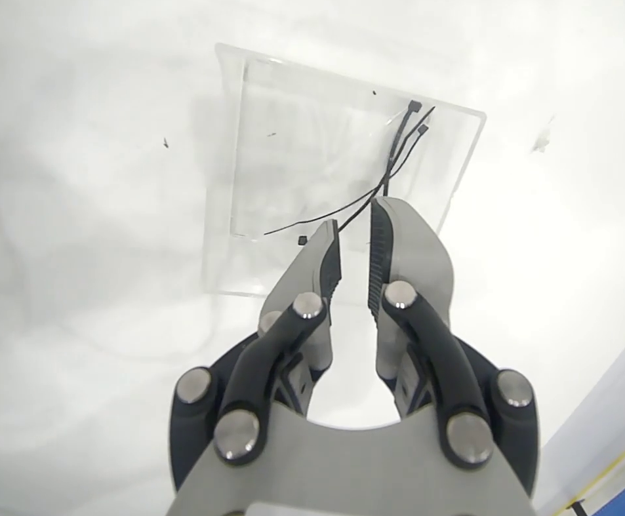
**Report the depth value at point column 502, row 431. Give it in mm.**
The depth is 61 millimeters.

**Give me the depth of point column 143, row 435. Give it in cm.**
That's 25.6 centimeters.

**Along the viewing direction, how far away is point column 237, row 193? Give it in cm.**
Maybe 14.9 centimeters.

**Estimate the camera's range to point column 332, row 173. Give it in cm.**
Around 14.5 centimeters.

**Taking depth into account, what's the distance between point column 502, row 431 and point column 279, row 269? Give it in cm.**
Best guess: 13.0 centimeters.

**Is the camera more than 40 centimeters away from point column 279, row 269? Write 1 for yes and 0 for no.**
0

